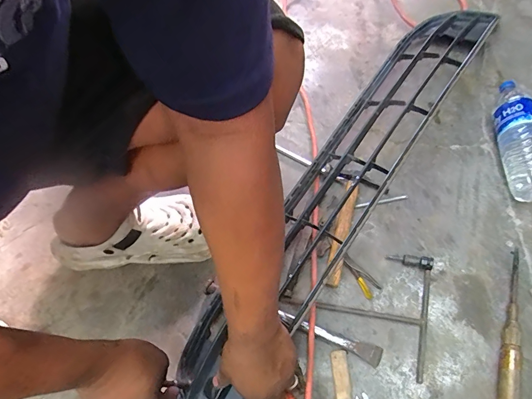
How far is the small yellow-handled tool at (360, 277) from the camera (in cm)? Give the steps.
Edge pixels: (344, 256), (373, 296)
Actual size across the view ≈ 8.5 cm
Size in pixels = sqrt((373 - 344)^2 + (296 - 256)^2) = 49 px
Focal length ≈ 350 px
Distance = focal length * actual size / size in pixels = 350 * 8.5 / 49 = 60.7 cm
